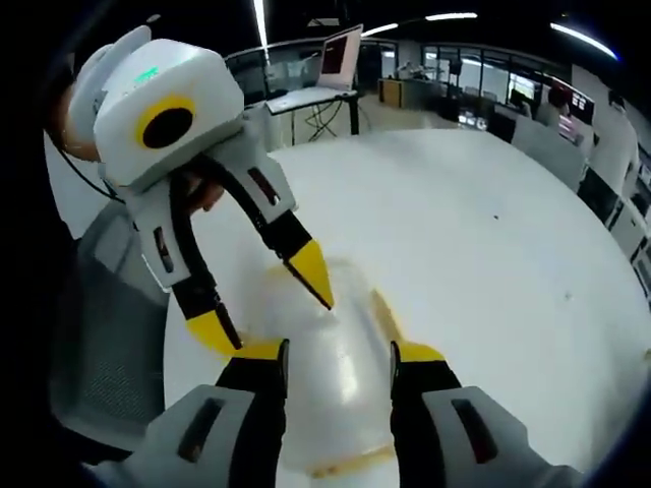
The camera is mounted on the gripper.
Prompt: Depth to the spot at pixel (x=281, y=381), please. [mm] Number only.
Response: 74

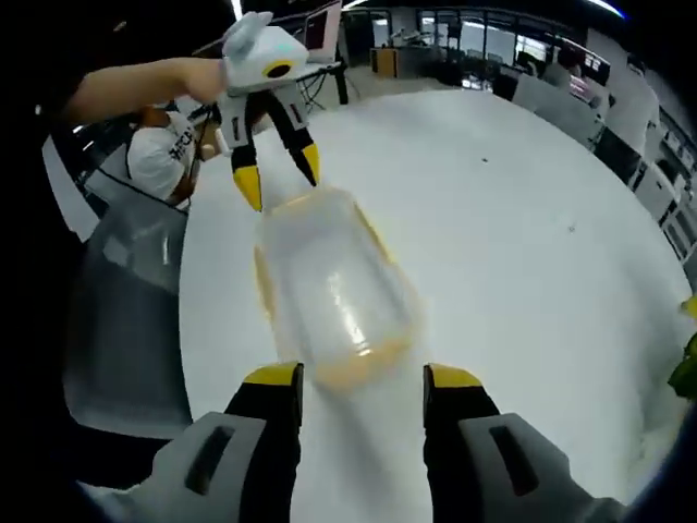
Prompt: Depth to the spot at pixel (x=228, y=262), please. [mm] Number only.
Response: 303

